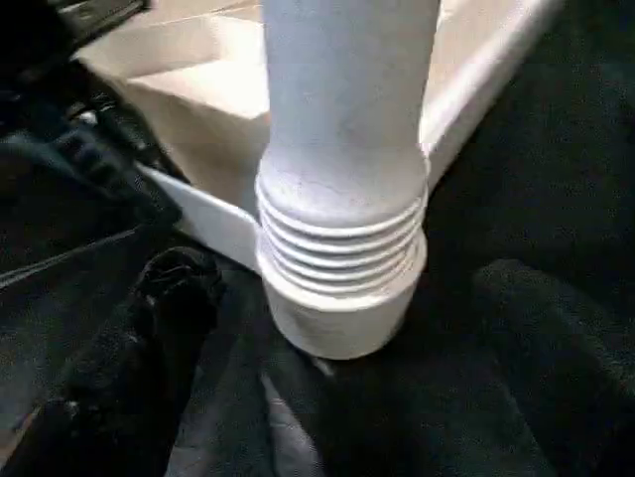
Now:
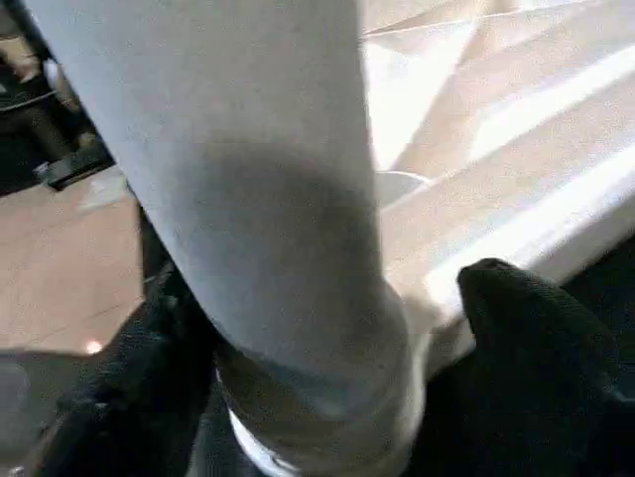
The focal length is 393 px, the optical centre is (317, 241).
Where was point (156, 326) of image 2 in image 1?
on the gripper
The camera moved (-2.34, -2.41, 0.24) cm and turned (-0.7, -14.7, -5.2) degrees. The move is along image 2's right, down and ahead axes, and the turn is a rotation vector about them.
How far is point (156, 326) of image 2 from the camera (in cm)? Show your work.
Match in image 1: it moves with the camera, so can't triangulate
Depth: about 7.0 cm
